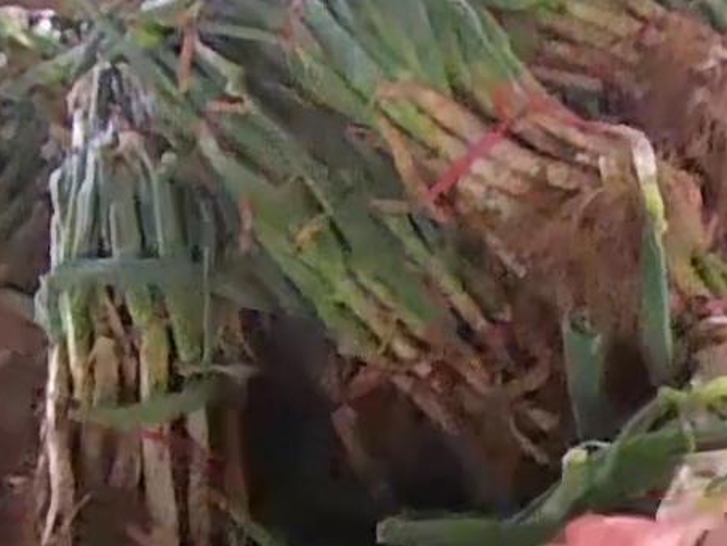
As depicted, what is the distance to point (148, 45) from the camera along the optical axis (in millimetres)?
1201

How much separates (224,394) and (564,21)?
0.652 metres

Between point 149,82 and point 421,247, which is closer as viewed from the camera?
point 421,247

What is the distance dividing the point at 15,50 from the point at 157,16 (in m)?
0.573

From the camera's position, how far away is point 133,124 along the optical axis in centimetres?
118.7

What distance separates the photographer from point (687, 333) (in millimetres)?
925

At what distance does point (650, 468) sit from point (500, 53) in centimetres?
49.7

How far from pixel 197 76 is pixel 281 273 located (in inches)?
11.68

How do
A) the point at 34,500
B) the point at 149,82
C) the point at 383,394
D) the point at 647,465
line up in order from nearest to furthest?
the point at 647,465, the point at 34,500, the point at 383,394, the point at 149,82

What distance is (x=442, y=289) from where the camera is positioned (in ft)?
3.238

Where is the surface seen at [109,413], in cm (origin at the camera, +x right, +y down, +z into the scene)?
(-23.1, 12.8, 86.8)

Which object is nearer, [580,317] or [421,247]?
[580,317]

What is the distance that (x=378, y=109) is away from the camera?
1.081m

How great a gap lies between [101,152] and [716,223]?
2.290 feet

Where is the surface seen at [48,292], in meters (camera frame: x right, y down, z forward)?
(-0.337, 0.021, 1.018)

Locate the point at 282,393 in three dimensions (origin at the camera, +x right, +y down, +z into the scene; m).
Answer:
(-0.082, 0.122, 0.978)

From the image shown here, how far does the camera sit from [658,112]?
1.132 metres

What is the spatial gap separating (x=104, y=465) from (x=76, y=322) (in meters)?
0.179

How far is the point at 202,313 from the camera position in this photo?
96.4cm

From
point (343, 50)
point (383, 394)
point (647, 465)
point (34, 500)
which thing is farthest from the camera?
point (343, 50)

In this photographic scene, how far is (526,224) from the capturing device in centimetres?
97.4

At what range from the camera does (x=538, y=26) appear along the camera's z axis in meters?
1.282

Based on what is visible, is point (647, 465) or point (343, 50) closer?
point (647, 465)
